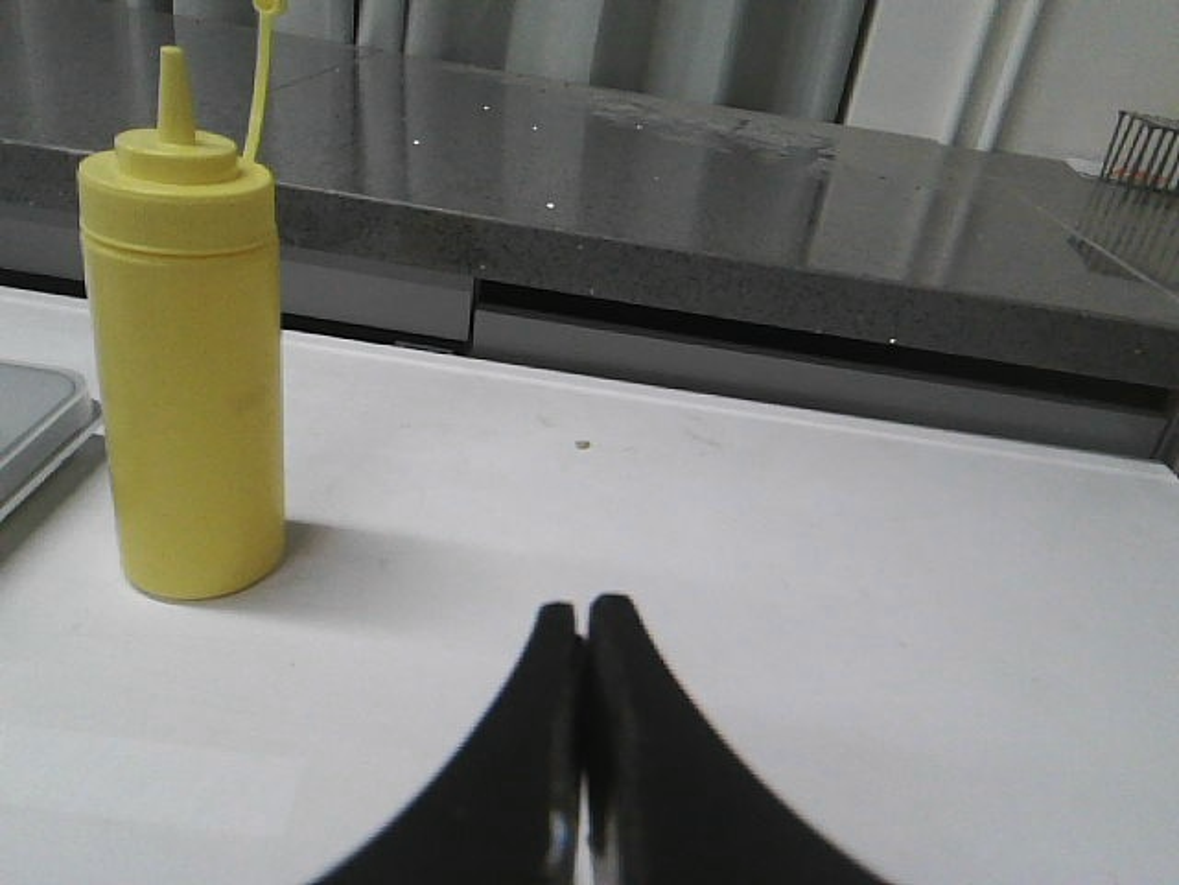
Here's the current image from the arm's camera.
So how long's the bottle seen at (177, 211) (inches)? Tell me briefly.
The estimate for the length of the bottle seen at (177, 211) is 7.8 in.
